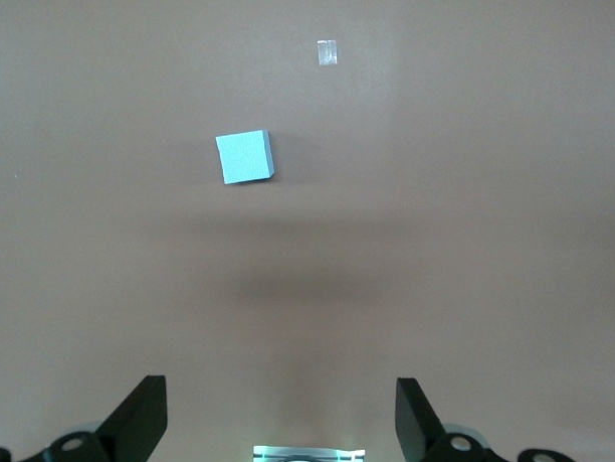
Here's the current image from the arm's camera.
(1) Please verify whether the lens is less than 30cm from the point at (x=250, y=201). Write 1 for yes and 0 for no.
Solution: 0
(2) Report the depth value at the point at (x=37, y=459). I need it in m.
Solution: The point at (x=37, y=459) sits 0.104m from the camera.
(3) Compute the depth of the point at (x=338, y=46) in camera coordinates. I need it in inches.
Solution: The distance from the camera to the point at (x=338, y=46) is 20.1in.
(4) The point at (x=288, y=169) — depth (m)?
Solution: The point at (x=288, y=169) appears at a camera distance of 0.555m.
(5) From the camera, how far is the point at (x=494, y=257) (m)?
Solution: In camera coordinates, the point at (x=494, y=257) has a depth of 0.586m.
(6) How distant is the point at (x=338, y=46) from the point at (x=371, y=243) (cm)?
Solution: A string stretched from the point at (x=371, y=243) to the point at (x=338, y=46) would measure 27.4cm.
